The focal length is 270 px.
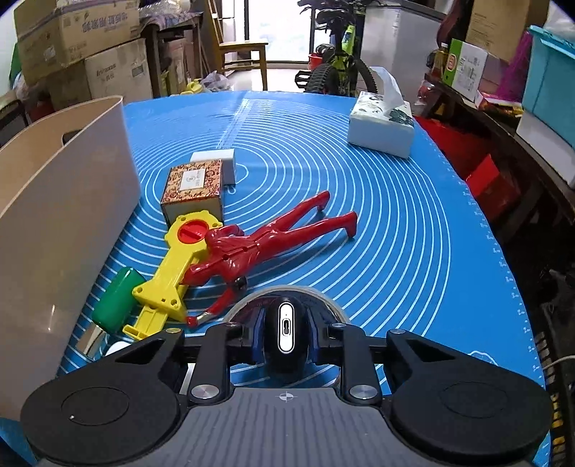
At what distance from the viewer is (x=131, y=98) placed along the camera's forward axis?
2.725 feet

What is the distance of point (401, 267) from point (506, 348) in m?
0.126

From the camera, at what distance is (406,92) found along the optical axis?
1120 millimetres

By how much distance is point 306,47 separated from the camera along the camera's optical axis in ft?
7.657

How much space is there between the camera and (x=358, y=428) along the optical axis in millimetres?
46

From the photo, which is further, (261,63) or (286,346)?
(261,63)

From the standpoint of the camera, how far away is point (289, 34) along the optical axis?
2.217 m

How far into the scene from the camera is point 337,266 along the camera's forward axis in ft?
0.702

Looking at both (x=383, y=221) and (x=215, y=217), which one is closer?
(x=215, y=217)

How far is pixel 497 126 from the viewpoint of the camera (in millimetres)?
543

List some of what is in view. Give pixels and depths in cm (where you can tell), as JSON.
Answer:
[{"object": "blue mat", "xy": [395, 216], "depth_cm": 25.6}, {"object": "clear tape ring", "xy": [288, 293]}, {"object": "bin", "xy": [54, 216]}, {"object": "table", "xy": [507, 130]}, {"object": "white box", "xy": [228, 166], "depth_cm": 26.0}, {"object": "green cylinder", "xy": [115, 300], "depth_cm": 16.3}]

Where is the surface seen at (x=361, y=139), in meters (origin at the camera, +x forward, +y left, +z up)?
(0.336, -0.104, 0.157)

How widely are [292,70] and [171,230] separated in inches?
115.86

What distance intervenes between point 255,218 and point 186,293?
95 mm

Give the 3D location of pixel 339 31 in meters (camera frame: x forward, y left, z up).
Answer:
(0.669, -0.180, 0.758)

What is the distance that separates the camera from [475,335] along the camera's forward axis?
0.562 ft

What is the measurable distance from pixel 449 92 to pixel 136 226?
3.658ft

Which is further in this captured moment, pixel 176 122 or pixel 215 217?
pixel 176 122
